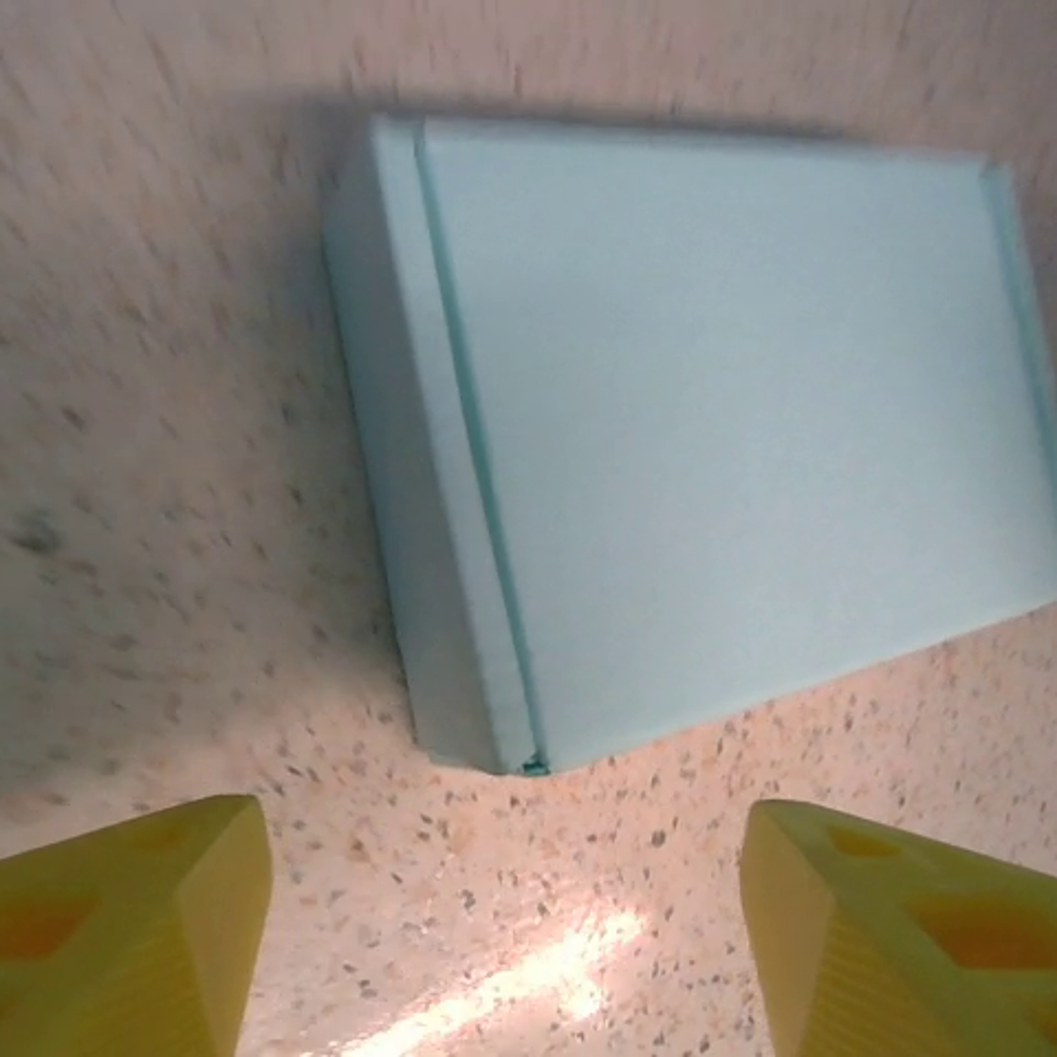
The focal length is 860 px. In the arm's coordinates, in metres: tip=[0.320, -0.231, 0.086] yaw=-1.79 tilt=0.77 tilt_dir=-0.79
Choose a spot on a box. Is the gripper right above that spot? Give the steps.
Box: pixel (705, 401)
Going straight down, the gripper lands at: (323, 768)
Offset right in the picture ≈ 0.054 m
Offset up in the picture ≈ 0.065 m
Picture right, in the arm's axes = (cos(yaw), sin(yaw)) = (cos(-1.79), sin(-1.79)) = (-0.217, -0.976)
Picture up, in the arm's axes = (-sin(yaw), cos(yaw)) = (0.976, -0.217)
Move = offset right × picture right + offset up × picture up = 0.054 × (-0.217, -0.976) + 0.065 × (0.976, -0.217) = (0.052, -0.067) m
Target = tip + move = (0.320, -0.231) + (0.052, -0.067) = (0.372, -0.298) m
Length of the move = √(0.052² + (-0.067)²) = 0.085 m
Lined up (within 0.02 m)? 0.085 ≥ 0.02, so no
